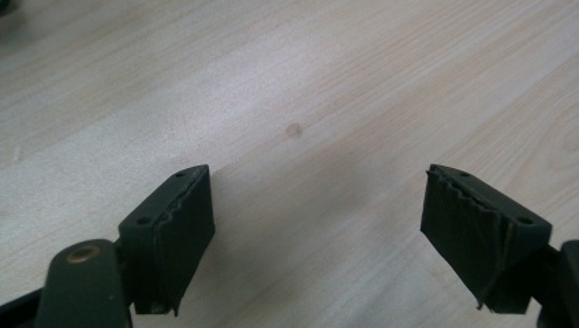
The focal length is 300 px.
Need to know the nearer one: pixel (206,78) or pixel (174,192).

Pixel (174,192).

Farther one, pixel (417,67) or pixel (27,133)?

Pixel (417,67).

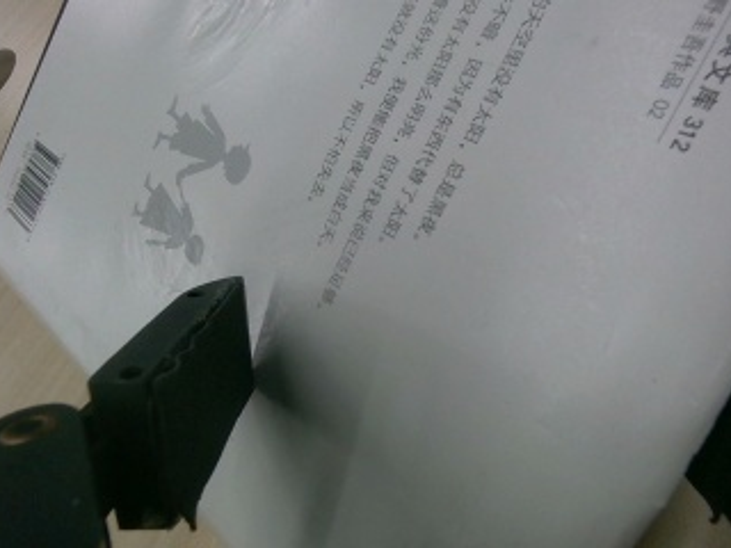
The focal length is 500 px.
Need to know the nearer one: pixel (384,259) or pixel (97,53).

Pixel (384,259).

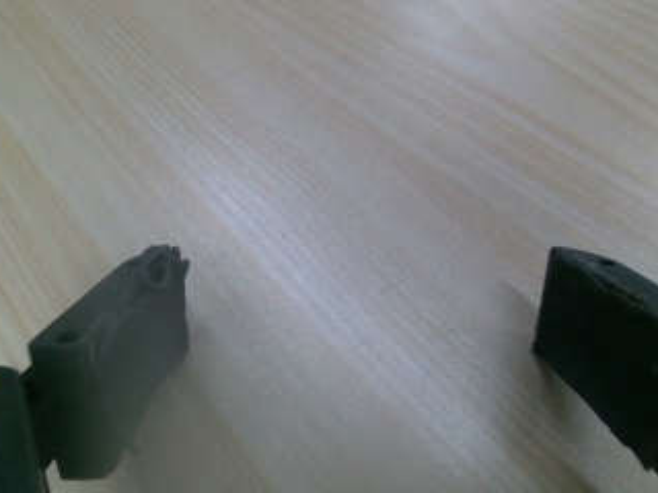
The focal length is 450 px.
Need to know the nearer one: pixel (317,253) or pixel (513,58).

Pixel (317,253).

